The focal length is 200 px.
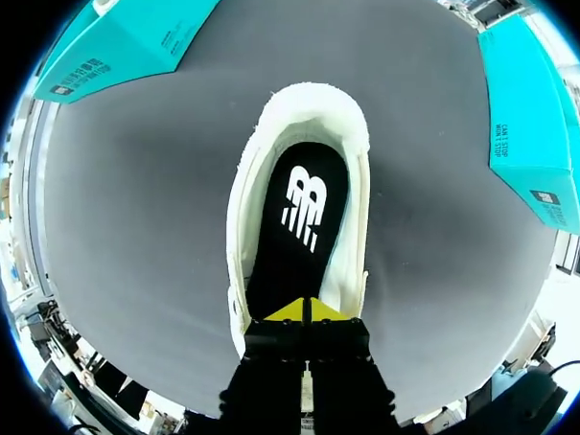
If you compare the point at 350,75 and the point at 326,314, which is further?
the point at 350,75

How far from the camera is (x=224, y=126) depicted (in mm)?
175

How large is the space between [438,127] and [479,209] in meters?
0.125

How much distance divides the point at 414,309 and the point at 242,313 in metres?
0.221

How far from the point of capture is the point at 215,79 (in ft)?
0.544

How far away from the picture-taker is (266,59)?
16.1 cm

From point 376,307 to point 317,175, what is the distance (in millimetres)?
169

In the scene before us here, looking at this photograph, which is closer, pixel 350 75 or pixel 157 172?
pixel 350 75

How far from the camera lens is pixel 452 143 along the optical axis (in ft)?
0.547

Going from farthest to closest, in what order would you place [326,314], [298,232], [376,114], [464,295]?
[464,295]
[376,114]
[298,232]
[326,314]

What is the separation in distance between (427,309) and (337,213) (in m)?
0.204

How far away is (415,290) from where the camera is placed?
7.78 inches

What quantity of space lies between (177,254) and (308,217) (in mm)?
155

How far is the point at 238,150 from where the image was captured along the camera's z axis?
7.03 inches

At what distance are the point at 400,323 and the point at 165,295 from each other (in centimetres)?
30.6

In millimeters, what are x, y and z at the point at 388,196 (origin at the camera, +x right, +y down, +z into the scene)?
(97, -21, 181)

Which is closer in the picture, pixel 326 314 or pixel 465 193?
pixel 326 314

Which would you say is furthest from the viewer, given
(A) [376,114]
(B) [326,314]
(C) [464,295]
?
(C) [464,295]

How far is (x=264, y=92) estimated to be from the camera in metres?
0.168

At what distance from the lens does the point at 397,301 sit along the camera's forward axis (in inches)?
7.89

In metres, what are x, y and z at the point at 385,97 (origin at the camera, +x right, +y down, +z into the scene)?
(0.095, -0.126, 0.164)

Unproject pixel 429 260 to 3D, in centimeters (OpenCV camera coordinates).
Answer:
(16.1, 4.9, 19.1)

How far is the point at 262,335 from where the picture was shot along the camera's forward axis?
0.215 ft
